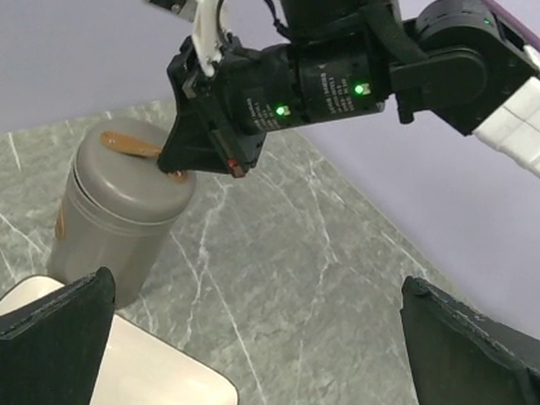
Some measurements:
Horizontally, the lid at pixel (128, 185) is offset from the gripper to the left.
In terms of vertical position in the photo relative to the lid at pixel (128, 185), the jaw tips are further down.
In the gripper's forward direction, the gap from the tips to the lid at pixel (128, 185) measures 8.5 in.
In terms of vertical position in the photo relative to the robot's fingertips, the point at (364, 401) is further down.
